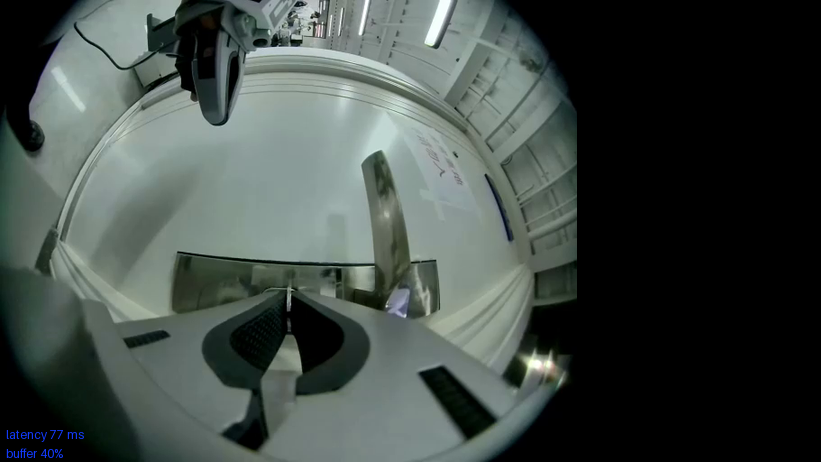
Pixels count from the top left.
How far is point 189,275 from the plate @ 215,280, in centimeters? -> 3.7
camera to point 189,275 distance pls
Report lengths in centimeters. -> 13.2
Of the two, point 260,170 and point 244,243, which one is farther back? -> point 260,170
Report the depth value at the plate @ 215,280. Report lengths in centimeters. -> 12.9
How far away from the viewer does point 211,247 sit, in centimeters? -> 14.7
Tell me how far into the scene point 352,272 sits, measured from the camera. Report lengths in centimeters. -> 13.2
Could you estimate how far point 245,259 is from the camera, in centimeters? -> 14.3
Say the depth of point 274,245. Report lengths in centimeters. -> 14.8
